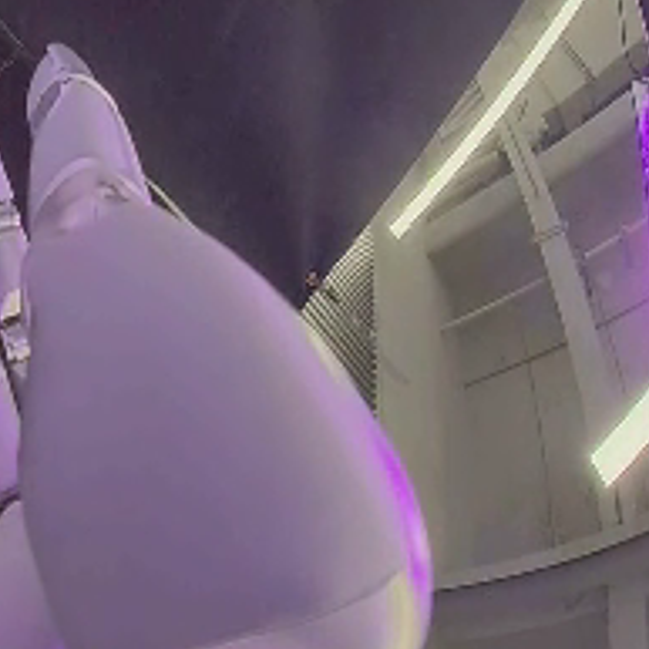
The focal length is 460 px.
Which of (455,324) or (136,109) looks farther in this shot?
(455,324)

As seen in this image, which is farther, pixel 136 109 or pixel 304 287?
pixel 304 287

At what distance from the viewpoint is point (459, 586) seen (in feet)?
6.44

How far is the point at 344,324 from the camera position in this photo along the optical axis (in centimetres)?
175.4

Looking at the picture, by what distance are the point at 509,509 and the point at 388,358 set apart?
1.02 m

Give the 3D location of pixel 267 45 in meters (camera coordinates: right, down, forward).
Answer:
(-0.097, -0.470, 0.901)

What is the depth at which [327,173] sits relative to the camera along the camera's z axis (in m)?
1.16

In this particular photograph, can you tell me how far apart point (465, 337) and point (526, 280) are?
45.5 centimetres

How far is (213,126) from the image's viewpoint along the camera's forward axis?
96.0 cm

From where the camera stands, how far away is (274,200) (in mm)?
1141

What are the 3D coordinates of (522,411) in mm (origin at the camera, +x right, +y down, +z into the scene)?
(1112, 399, 2559)

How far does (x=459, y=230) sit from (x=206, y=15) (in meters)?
2.57

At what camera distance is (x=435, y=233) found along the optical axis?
3175mm

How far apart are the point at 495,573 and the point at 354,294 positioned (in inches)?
44.39

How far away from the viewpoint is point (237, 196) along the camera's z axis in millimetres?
1092

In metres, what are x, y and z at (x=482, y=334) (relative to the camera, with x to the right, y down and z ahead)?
(0.974, 0.071, 2.870)

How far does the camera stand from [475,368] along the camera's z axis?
2.81 meters

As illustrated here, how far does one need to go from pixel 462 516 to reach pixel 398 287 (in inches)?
39.91

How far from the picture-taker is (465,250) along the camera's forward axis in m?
3.15

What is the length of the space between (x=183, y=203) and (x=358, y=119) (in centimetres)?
46.1

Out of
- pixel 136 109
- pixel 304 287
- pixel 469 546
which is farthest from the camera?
pixel 469 546

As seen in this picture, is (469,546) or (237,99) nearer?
(237,99)

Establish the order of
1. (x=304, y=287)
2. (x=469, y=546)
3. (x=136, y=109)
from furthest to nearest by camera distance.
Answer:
(x=469, y=546) > (x=304, y=287) > (x=136, y=109)
